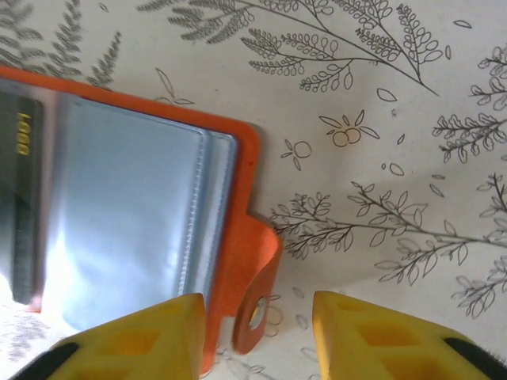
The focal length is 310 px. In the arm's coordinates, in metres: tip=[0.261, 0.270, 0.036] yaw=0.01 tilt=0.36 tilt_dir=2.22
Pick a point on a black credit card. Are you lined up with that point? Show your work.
Black credit card: at (20, 111)
Spot straight below the gripper: (267, 288)
Gap right in the picture ≈ -0.094 m
Gap up in the picture ≈ 0.063 m
Picture right, in the arm's axes = (cos(yaw), sin(yaw)) = (cos(0.01), sin(0.01)) = (1.000, 0.010)
Picture up, in the arm's axes = (-sin(yaw), cos(yaw)) = (-0.010, 1.000)
Move = gap right × picture right + gap up × picture up = -0.094 × (1.000, 0.010) + 0.063 × (-0.010, 1.000) = (-0.095, 0.062) m
Target = tip + move = (0.261, 0.270) + (-0.095, 0.062) = (0.166, 0.332) m
Distance to move = √((-0.095)² + 0.062²) = 0.113 m
Lined up (within 0.02 m)? 0.113 ≥ 0.02, so no
